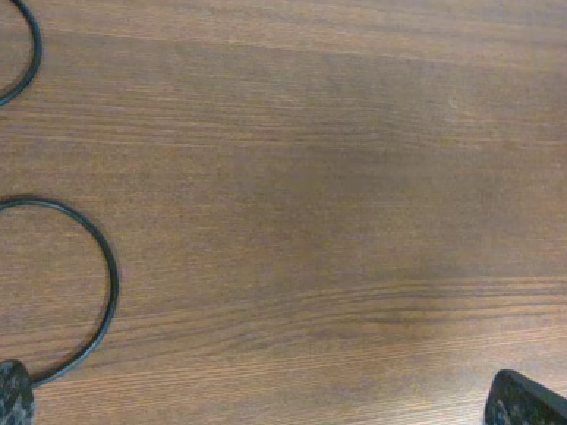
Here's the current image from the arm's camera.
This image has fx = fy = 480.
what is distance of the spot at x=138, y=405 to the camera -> 32.3cm
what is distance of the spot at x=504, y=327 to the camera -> 43.9cm
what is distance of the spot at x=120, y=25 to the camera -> 41.7cm
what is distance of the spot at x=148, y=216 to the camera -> 36.9cm
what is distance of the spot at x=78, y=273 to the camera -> 33.9cm
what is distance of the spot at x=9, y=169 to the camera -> 34.8cm
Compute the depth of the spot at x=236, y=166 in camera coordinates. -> 40.7cm
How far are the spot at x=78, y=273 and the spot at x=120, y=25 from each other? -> 22.3cm
